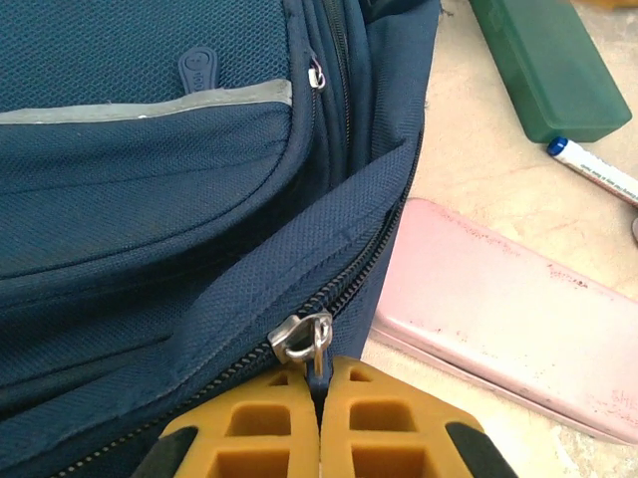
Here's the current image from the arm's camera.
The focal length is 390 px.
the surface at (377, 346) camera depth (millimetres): 187
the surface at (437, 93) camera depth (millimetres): 261
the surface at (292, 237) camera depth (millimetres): 78
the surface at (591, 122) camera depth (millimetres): 250
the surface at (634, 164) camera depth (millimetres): 283
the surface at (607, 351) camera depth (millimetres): 189
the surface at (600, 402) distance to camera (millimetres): 178
